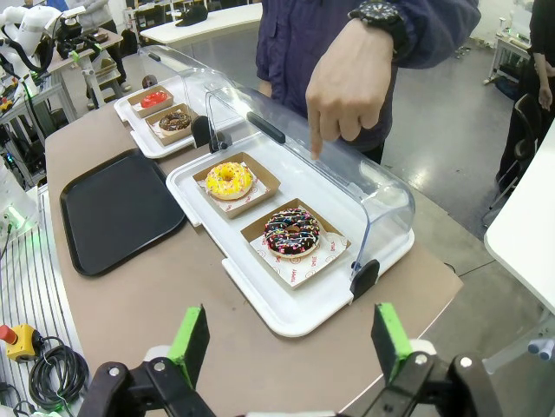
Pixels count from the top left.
- viewer distance to the black tray: 63 cm
- the donut at <291, 232> grip opening: 9 cm
- camera-to-donut at <291, 232> distance: 52 cm
